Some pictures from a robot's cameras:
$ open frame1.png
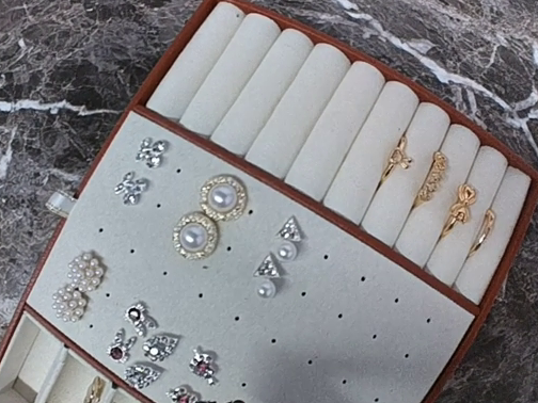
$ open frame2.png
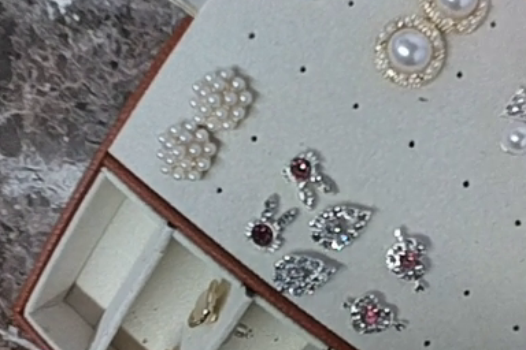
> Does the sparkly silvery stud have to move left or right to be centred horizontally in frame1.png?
Right.
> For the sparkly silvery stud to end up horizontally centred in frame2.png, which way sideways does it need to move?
Left.
